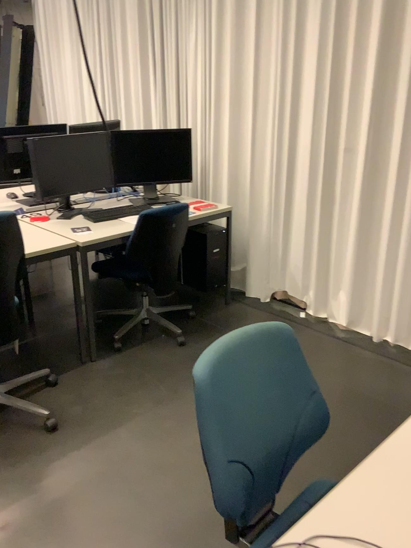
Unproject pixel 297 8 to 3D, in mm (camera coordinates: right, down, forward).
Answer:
(532, -1541, 2965)

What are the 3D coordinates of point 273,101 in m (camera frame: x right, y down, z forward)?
(0.44, -1.11, 3.27)

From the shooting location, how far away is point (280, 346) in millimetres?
1262

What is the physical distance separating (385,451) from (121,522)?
3.66 feet

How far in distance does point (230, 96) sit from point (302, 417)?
109 inches

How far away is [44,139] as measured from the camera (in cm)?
319

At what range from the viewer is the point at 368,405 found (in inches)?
99.6

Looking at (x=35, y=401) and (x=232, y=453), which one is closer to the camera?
(x=232, y=453)

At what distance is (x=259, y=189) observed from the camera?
3.56m

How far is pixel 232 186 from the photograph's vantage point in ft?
12.2

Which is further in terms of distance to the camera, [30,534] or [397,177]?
[397,177]

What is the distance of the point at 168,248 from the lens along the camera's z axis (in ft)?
9.77

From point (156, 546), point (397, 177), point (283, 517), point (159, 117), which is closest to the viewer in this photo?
point (283, 517)

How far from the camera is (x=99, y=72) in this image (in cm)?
448

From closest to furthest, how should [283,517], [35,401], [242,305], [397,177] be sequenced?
[283,517]
[35,401]
[397,177]
[242,305]

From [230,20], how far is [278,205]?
1253mm

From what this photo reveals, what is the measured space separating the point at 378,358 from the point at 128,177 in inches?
77.7

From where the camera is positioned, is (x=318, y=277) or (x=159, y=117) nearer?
(x=318, y=277)

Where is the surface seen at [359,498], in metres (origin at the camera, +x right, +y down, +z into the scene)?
(0.30, 0.44, 1.01)

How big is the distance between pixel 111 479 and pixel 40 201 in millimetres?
1991

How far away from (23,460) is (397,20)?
273 cm

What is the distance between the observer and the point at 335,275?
10.6 ft

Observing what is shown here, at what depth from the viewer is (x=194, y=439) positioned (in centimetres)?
231
